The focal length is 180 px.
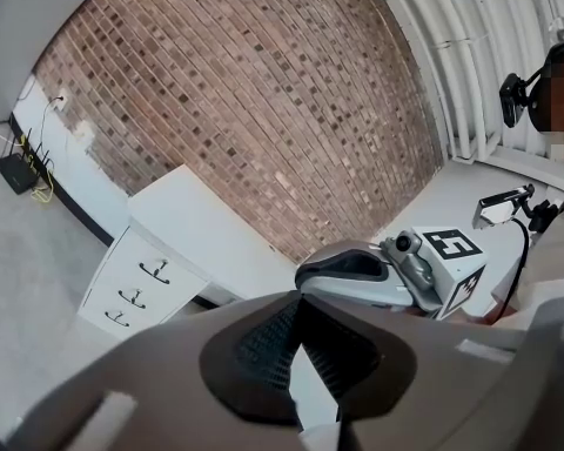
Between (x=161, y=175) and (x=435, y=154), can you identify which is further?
(x=435, y=154)

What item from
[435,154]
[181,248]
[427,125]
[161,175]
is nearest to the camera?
[181,248]

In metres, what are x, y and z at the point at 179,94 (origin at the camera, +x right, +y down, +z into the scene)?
(-0.531, -0.639, 0.695)

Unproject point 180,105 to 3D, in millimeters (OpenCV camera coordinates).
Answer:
(-526, -591, 722)

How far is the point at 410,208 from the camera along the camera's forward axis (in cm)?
132.6

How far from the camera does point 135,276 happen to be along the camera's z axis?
0.516 metres

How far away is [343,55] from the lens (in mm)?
734

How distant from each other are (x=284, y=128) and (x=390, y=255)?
921 mm

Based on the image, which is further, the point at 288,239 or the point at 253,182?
the point at 288,239

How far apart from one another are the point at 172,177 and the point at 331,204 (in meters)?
0.965

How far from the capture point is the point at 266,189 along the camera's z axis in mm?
1044

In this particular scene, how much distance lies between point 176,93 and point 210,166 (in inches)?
16.69

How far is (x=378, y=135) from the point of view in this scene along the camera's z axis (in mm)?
1025

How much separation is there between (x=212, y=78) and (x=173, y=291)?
971 millimetres

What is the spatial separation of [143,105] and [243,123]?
1.792 feet

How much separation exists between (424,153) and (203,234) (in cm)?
171.9

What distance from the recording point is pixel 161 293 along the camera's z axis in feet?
1.863

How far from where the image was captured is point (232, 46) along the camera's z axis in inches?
24.74

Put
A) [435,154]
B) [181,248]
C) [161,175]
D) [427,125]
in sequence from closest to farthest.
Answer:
[181,248]
[161,175]
[427,125]
[435,154]

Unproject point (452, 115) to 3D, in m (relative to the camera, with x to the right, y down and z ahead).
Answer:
(1.365, -0.856, 0.897)

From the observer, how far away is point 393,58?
2.500 feet

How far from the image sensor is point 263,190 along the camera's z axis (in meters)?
1.044

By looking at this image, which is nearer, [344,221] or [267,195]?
[267,195]
